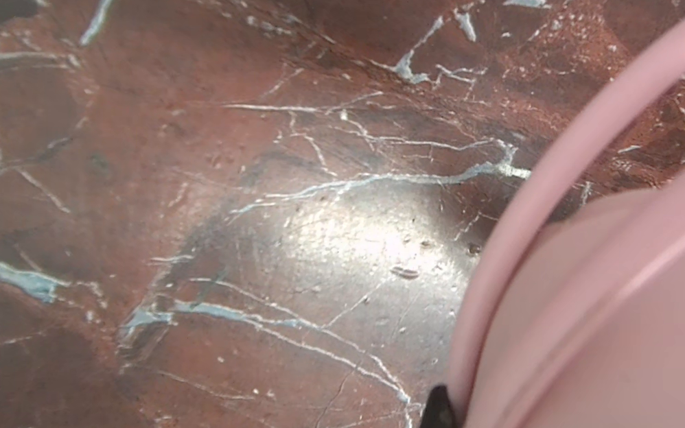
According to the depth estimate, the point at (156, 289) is 176 mm from the camera.
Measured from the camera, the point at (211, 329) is 183 mm away.
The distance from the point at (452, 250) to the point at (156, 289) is 98 mm.
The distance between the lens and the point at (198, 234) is 166 mm.
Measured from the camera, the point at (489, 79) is 136 mm away.
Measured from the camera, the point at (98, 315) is 181 mm away.
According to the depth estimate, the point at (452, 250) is 165 mm from the camera.
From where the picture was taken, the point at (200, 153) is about 153 mm away.
